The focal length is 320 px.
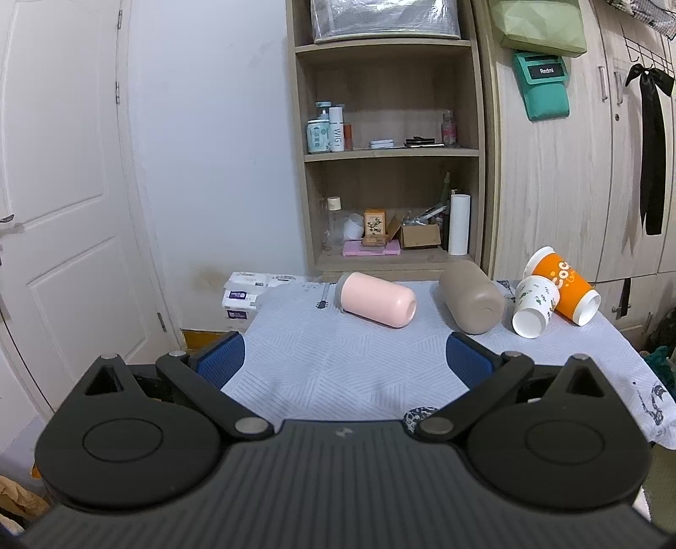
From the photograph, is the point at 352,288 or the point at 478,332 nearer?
the point at 478,332

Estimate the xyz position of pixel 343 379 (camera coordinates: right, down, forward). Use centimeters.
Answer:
(0.3, 13.8, 35.0)

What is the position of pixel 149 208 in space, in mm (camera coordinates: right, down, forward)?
(-880, -241, 1244)

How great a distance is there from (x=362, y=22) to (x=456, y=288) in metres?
0.67

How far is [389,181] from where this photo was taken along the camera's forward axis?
1.05 m

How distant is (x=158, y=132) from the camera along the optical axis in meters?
1.11

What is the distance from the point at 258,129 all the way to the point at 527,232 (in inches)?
38.50

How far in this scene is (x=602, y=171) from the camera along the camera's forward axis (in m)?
0.62

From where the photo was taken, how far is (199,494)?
3.8 cm

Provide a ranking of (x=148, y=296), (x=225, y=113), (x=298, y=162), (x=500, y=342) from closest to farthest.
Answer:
1. (x=500, y=342)
2. (x=298, y=162)
3. (x=225, y=113)
4. (x=148, y=296)

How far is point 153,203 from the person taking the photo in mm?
1237

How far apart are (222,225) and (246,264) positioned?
196 millimetres

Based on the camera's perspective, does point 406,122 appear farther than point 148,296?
No

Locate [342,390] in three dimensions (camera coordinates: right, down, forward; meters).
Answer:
(0.002, 0.144, 0.334)

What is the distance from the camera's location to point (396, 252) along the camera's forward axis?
0.93 metres

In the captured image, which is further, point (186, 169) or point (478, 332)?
point (186, 169)

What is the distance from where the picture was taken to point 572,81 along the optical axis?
1.791ft

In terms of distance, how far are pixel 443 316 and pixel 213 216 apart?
108.0cm

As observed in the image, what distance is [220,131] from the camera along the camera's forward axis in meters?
1.11

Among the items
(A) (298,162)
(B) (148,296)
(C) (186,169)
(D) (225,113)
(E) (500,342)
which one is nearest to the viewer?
(E) (500,342)

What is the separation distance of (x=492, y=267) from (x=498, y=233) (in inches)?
3.82

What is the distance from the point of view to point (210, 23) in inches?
36.52

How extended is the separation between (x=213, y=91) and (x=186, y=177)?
37.6 cm
